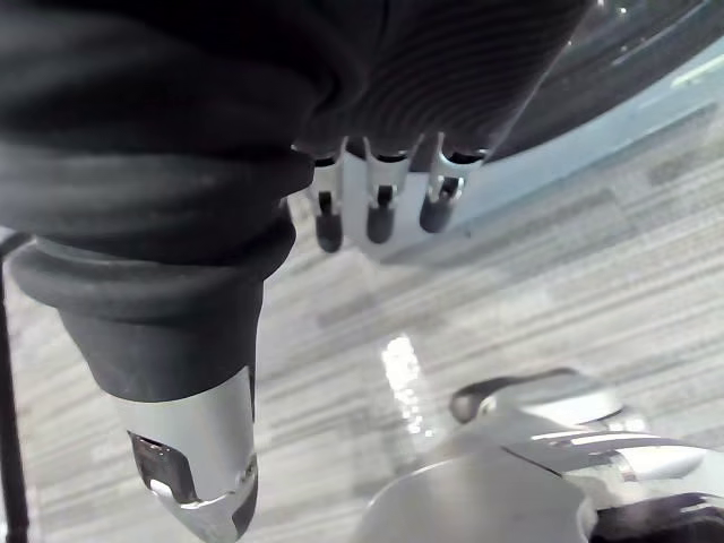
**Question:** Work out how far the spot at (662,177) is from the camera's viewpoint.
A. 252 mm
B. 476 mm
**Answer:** B

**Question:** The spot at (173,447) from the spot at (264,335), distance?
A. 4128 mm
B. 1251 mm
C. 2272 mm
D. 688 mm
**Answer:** D

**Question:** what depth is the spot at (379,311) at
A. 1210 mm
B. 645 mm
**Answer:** B

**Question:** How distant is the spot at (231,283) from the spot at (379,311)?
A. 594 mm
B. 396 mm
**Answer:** A

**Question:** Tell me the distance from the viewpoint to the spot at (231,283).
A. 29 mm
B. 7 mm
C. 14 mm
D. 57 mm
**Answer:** D

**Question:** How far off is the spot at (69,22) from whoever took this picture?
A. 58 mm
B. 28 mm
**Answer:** B

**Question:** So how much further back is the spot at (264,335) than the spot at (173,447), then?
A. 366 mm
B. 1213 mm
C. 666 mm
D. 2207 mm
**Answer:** C

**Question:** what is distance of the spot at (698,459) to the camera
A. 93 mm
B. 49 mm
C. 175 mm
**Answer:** C

